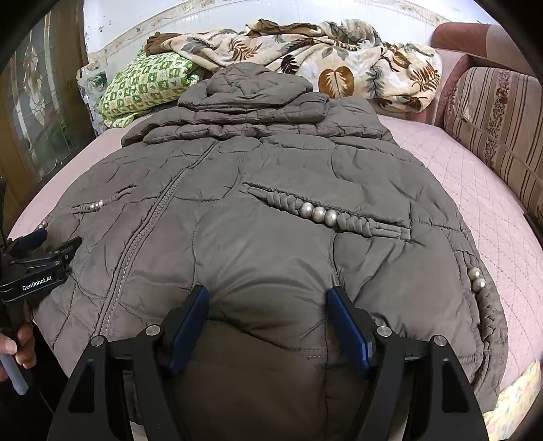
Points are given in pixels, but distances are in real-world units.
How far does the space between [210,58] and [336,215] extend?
26.28 inches

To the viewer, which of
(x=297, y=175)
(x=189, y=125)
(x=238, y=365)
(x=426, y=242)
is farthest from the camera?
(x=189, y=125)

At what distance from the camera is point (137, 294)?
4.14 inches

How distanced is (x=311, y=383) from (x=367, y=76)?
669 millimetres

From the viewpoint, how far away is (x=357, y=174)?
17.1cm

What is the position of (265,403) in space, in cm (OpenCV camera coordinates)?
(-0.1, 7.4, 6.9)

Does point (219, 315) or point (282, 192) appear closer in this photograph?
point (219, 315)

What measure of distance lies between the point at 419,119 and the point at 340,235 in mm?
709

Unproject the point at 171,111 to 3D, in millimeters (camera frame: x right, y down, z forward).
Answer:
(-173, -219, 298)

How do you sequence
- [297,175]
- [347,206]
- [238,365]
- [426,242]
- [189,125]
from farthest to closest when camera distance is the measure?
[189,125] > [297,175] > [347,206] > [426,242] > [238,365]

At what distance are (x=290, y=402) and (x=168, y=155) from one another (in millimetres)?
290

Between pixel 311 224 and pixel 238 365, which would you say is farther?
pixel 311 224

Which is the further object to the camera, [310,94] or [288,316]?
[310,94]

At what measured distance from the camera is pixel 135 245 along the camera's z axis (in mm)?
130

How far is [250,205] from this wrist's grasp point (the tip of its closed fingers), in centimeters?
6.4

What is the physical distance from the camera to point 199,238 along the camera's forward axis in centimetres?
13.2

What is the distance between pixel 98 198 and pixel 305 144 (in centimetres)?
26.4

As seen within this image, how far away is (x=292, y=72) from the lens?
19.11 inches

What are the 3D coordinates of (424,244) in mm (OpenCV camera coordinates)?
(104, 7, 110)

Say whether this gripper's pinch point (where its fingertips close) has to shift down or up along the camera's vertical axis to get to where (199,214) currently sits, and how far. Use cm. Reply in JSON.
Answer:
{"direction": "up", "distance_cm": 5.0}

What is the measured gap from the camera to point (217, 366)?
3.18 inches

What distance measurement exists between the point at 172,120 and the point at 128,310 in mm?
309

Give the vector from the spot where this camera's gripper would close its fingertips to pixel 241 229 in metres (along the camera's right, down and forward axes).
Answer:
(-0.018, -0.039, 0.007)

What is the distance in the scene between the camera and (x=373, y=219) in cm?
13.1

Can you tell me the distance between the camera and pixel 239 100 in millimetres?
263

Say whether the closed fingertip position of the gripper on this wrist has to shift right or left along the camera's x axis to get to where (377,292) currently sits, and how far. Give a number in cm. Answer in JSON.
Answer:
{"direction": "right", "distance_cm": 5.7}

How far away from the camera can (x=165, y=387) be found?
0.043 meters
